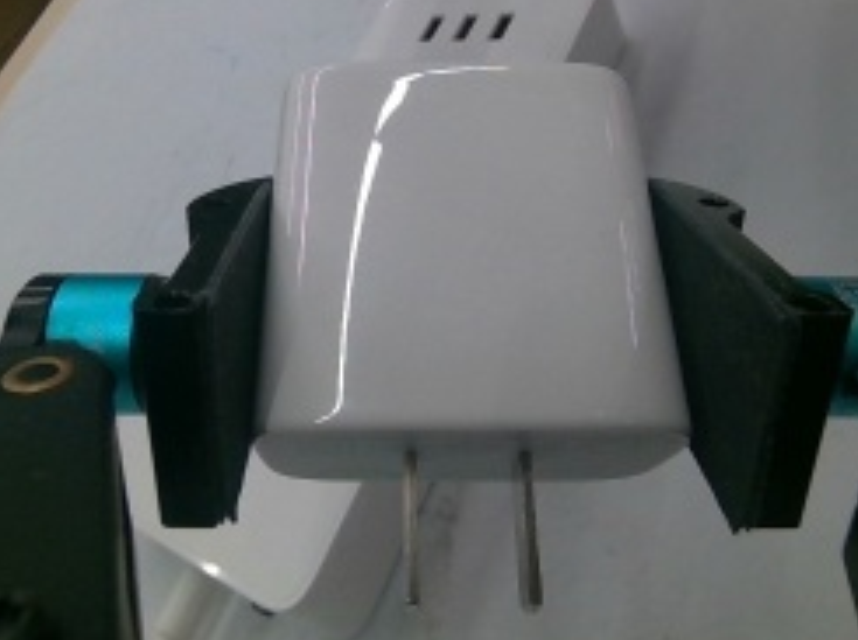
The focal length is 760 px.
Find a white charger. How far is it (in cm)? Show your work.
Location: (467, 361)
Edges: (267, 292), (663, 292)
Span in pixels = 663 - 267 = 396 px
True span ≈ 4.1 cm
Distance = focal length * true span / span in pixels = 760 * 4.1 / 396 = 7.9 cm
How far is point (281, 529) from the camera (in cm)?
17.7
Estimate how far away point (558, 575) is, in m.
0.174
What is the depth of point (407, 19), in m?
0.280
